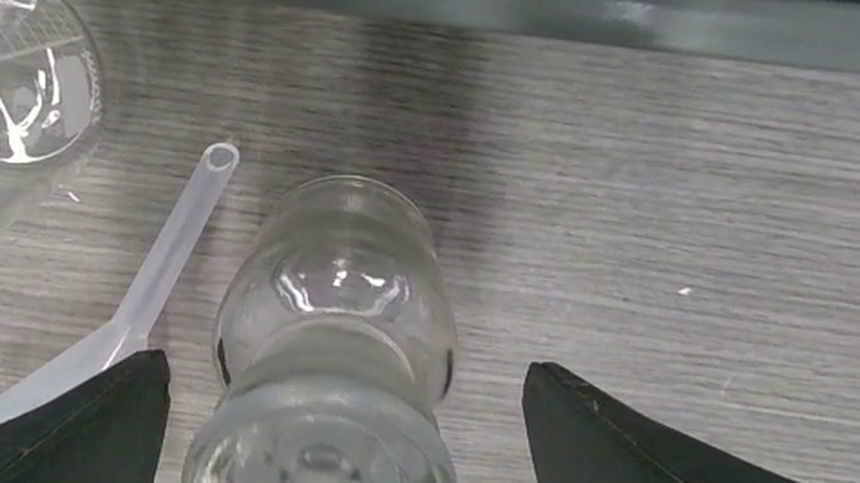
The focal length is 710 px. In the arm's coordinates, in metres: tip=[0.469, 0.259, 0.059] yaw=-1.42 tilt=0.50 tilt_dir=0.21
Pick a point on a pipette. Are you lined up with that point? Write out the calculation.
Pipette: at (122, 335)
Spot straight below the gripper: (342, 374)
Offset right in the image ≈ -0.054 m
Offset up in the image ≈ -0.001 m
Image right, in the arm's axes = (cos(yaw), sin(yaw)) = (cos(-1.42), sin(-1.42)) = (0.150, -0.989)
Image up, in the arm's axes = (-sin(yaw), cos(yaw)) = (0.989, 0.150)
Move = offset right · image right + offset up · image up = -0.054 · (0.150, -0.989) + (-0.001) · (0.989, 0.150) = (-0.009, 0.053) m
Goal = tip + move = (0.469, 0.259) + (-0.009, 0.053) = (0.460, 0.312) m
Length of the move = √((-0.009)² + 0.053²) = 0.054 m
Lined up (within 0.02 m)? 0.054 ≥ 0.02, so no
